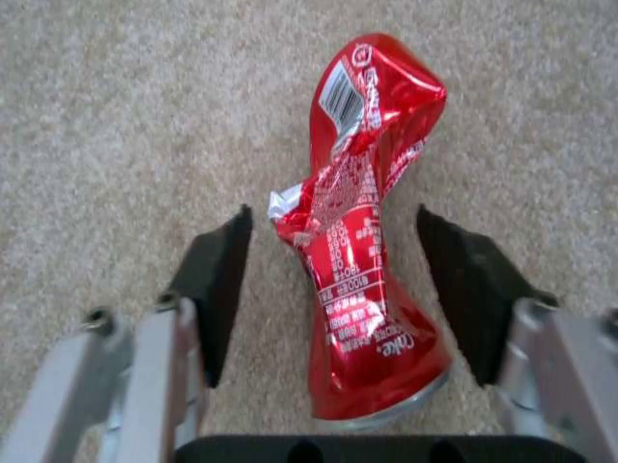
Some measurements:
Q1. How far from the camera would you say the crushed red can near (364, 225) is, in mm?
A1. 97

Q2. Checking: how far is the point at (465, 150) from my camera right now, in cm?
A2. 18.1

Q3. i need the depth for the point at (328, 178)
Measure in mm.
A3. 124

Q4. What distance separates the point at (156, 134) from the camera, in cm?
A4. 19.9

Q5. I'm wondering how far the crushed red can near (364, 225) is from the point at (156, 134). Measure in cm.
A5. 16.0

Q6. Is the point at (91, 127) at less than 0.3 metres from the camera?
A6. Yes

